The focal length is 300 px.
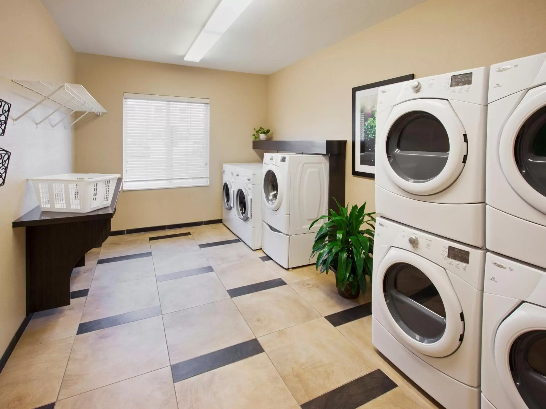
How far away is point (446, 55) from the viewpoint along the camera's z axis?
221 centimetres

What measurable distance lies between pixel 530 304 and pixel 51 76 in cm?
372

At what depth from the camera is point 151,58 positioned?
13.5 ft

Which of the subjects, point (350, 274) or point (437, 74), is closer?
point (437, 74)

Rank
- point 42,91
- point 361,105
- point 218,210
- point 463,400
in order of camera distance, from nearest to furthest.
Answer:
point 463,400
point 42,91
point 361,105
point 218,210

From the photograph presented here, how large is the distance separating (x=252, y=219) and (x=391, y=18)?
250cm

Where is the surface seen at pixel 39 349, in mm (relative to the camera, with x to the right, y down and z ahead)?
(-1499, 931, 1935)

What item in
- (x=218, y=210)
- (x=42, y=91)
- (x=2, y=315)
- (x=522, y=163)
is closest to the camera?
(x=522, y=163)

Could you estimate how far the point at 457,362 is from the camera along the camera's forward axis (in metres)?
1.39

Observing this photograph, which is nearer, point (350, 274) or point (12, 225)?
point (12, 225)

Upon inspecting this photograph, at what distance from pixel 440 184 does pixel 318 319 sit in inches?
55.9

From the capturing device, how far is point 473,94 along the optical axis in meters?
1.28

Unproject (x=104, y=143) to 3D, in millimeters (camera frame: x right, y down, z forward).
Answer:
(-2317, -844, 4153)

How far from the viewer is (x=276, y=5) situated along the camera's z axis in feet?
8.16

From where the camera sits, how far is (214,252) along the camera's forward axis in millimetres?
3735

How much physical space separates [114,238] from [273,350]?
10.6 feet

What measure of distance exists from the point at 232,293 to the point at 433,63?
8.24 ft

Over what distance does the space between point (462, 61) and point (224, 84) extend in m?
3.51

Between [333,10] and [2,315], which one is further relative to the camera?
[333,10]

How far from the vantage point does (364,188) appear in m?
3.07

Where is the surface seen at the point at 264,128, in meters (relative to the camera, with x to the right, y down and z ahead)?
(-0.14, -1.32, 5.20)

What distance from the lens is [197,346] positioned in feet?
6.55

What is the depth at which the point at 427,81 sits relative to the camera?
1462mm
